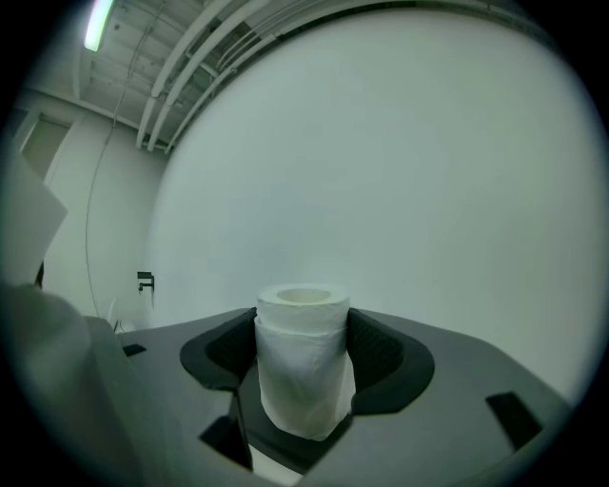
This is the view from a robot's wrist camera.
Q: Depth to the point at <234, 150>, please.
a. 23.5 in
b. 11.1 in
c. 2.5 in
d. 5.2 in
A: b
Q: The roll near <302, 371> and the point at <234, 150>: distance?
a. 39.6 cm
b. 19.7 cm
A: a
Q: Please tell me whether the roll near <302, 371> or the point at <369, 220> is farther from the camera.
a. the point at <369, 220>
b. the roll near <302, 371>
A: a
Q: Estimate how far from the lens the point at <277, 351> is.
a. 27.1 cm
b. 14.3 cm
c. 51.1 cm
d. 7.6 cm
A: d
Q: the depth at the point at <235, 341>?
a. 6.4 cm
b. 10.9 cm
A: a
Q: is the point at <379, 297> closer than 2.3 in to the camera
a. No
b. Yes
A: a
